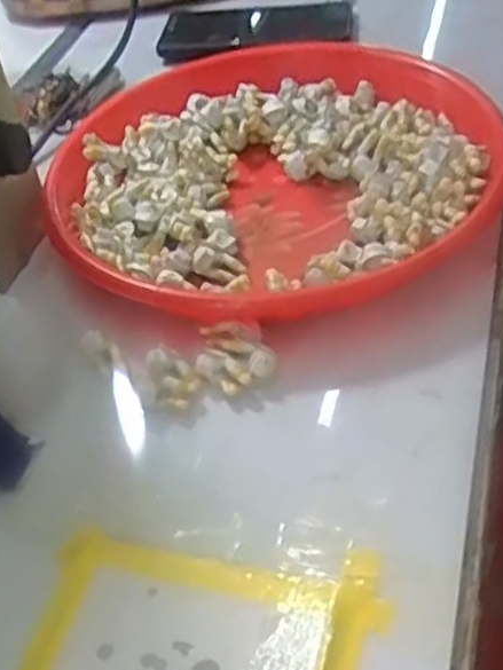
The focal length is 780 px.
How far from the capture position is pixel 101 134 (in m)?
0.570

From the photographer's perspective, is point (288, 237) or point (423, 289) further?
point (288, 237)

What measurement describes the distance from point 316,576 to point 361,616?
27mm

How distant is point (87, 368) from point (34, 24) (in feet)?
1.611

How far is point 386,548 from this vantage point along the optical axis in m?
0.337

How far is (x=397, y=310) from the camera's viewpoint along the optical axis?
434mm

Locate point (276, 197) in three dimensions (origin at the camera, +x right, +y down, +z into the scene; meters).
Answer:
(0.017, -0.091, 0.538)

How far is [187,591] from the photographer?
0.327 meters

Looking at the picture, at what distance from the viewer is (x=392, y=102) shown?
0.596 m

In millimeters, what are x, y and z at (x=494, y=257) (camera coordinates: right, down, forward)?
(143, -45, 470)

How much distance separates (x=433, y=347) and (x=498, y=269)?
0.081 m

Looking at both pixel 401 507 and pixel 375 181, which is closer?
pixel 401 507

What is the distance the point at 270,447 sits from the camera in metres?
0.387

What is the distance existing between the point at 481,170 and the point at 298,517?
0.259 meters

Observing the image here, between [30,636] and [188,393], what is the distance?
0.147 m

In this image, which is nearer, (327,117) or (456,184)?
(456,184)

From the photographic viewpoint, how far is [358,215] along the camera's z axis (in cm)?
50.2

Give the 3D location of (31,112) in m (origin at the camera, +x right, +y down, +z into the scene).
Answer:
(-0.178, -0.178, 0.646)

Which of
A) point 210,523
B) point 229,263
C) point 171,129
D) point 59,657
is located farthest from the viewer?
point 171,129

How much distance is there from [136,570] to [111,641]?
1.35 inches

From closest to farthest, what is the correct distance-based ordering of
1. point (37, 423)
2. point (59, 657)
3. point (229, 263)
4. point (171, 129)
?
1. point (59, 657)
2. point (37, 423)
3. point (229, 263)
4. point (171, 129)

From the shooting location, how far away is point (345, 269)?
1.476ft

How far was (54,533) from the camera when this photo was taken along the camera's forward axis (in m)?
0.355
